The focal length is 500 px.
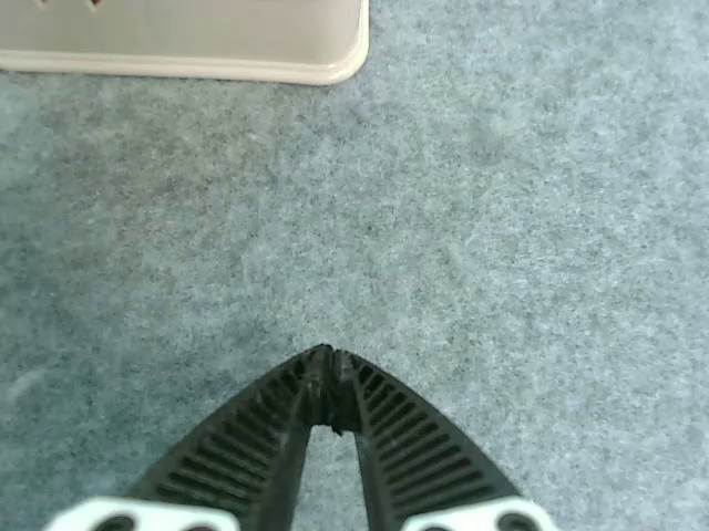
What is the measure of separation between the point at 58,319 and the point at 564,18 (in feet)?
0.701

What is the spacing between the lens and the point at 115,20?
15.9 cm

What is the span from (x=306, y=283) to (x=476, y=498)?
0.306 feet

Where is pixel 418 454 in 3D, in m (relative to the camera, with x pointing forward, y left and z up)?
(0.090, -0.009, -0.034)

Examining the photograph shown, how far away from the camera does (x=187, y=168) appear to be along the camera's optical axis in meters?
0.170

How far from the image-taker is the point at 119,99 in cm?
17.6

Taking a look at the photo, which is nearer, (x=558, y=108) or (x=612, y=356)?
(x=612, y=356)

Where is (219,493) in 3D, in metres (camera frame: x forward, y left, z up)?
(0.079, 0.023, -0.036)

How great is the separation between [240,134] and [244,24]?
3.5cm

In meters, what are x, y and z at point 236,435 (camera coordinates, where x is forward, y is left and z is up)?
(0.093, 0.024, -0.031)

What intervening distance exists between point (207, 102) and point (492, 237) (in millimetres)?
111

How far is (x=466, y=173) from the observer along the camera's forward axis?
176mm

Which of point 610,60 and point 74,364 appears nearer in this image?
point 74,364

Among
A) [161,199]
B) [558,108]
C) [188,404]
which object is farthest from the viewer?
[558,108]

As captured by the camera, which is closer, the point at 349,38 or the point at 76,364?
the point at 76,364

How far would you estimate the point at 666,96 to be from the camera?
0.193 metres

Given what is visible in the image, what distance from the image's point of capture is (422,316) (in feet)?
0.520

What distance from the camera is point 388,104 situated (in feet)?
0.601

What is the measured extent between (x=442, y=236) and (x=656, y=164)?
86mm

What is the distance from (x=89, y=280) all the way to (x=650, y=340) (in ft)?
0.584

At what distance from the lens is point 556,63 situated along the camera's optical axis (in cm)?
19.4

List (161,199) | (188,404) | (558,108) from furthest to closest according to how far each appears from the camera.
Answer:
(558,108), (161,199), (188,404)

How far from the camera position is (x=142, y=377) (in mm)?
147
